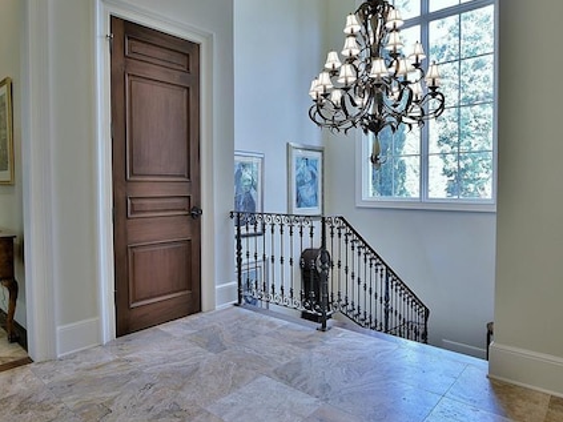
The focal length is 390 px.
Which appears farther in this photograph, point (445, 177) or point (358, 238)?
point (445, 177)

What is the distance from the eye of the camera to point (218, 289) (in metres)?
3.70

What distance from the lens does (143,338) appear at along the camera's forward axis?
9.80 feet

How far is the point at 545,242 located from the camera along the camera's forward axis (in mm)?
2165

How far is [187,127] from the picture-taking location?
3394 millimetres

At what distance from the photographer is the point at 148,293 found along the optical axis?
3200 millimetres

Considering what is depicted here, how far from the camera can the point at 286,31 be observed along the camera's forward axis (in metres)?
5.96

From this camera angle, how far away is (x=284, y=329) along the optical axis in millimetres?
3182

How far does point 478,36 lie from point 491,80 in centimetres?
70

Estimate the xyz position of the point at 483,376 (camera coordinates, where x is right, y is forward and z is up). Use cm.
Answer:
(120, 234, -98)

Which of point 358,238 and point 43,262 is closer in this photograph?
point 43,262

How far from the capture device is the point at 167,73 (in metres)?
3.23

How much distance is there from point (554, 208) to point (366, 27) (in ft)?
7.49

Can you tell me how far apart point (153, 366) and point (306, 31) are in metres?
5.60

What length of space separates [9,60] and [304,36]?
14.4 ft

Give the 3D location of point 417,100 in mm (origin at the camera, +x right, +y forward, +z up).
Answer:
(1254, 3567, 1022)

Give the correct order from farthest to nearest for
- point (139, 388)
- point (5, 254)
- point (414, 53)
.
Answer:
point (414, 53)
point (5, 254)
point (139, 388)

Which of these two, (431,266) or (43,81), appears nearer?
(43,81)

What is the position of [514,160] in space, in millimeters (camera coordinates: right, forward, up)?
(1345, 2232, 294)

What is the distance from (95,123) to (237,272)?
186 cm

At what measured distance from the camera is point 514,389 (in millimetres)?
2201

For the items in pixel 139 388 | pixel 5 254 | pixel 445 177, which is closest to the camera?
pixel 139 388

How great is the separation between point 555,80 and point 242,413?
2.41 m
